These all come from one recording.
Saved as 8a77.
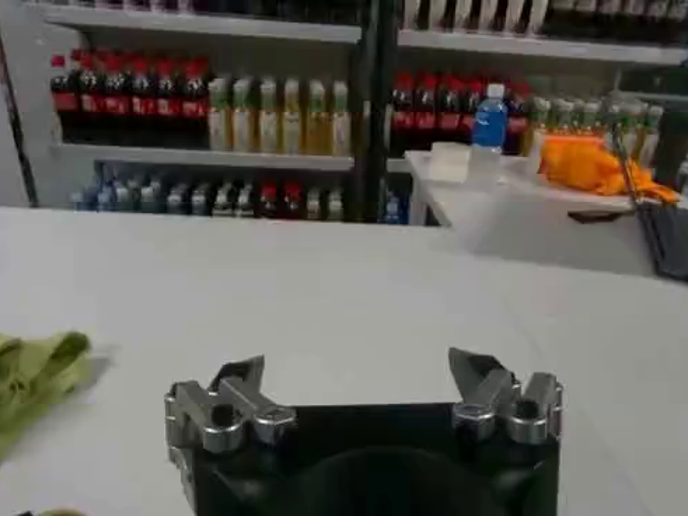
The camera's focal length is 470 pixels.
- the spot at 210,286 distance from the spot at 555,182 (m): 0.85
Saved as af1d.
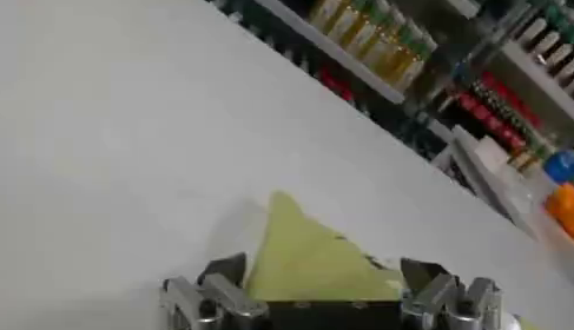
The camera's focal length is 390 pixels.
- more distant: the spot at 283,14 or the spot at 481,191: spot at 283,14
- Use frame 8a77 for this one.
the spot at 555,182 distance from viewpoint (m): 1.06
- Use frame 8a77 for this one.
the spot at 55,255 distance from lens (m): 0.58
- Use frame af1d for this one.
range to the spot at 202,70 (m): 0.39
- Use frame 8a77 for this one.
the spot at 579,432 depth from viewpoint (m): 0.35
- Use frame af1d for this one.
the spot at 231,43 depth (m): 0.49
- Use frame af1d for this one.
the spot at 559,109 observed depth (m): 1.64
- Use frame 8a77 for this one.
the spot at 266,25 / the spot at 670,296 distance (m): 1.15
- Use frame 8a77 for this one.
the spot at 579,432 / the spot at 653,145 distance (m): 1.44
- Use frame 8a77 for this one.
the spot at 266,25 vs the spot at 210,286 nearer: spot at 210,286
